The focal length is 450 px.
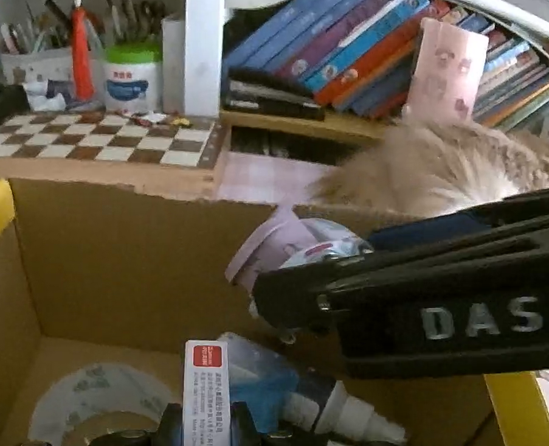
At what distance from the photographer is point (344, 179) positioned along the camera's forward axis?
17.84 inches

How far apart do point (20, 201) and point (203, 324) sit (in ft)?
0.398

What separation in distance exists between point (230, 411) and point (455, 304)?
80 mm

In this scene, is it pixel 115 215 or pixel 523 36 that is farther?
pixel 523 36

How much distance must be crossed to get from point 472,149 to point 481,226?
0.265 meters

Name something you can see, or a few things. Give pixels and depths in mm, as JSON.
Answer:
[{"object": "open cardboard box", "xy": [112, 261], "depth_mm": 227}, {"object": "dropper bottle", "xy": [337, 410], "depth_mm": 214}, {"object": "tape roll", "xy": [93, 401], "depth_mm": 201}, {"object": "small white carton", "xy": [205, 406], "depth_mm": 120}]

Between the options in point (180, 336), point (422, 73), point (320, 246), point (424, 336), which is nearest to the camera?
point (424, 336)

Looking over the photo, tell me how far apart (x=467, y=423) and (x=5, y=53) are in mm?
774

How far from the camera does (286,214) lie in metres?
0.167

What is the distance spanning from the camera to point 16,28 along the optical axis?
1.995 feet

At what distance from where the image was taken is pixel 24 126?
0.455 m

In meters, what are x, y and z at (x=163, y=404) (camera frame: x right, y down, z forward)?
(-0.051, 0.084, 0.196)

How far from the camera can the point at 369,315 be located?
7.6cm

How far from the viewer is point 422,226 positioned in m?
0.171

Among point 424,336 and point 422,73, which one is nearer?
point 424,336

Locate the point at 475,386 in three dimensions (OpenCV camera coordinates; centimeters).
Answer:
(8.4, 6.2, 16.5)

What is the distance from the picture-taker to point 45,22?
637 mm

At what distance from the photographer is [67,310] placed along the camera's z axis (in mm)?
245
